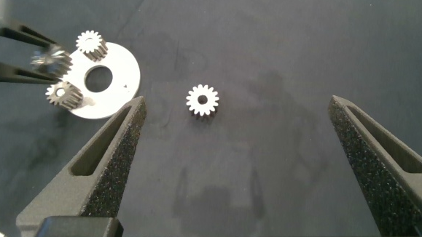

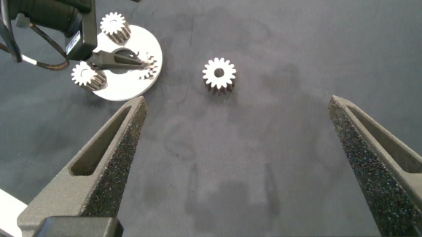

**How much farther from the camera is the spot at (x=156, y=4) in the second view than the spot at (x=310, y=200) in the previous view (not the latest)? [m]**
0.074 m

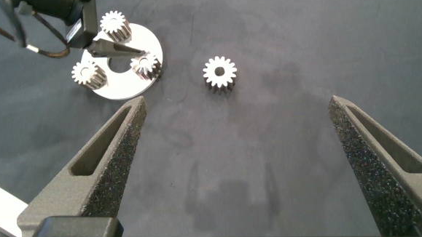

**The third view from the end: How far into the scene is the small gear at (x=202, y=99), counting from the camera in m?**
approximately 0.373 m

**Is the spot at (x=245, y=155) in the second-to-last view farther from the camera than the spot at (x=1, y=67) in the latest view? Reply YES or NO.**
NO

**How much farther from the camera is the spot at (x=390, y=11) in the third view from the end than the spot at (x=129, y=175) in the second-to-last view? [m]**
0.077 m

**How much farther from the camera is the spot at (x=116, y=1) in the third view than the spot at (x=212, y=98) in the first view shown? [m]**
0.070 m

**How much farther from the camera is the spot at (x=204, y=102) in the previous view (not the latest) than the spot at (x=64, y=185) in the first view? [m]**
0.302 m

